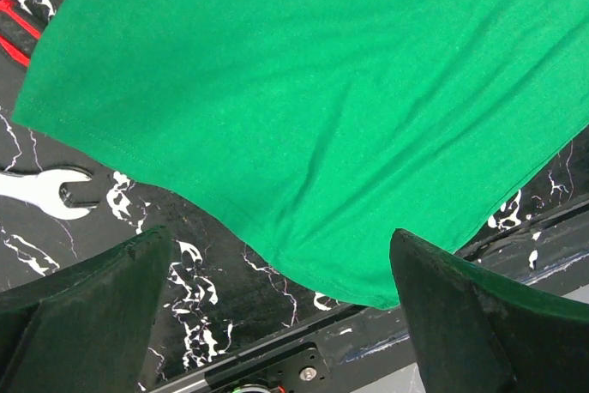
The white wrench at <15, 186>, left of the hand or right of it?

left

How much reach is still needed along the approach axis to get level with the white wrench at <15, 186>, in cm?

10

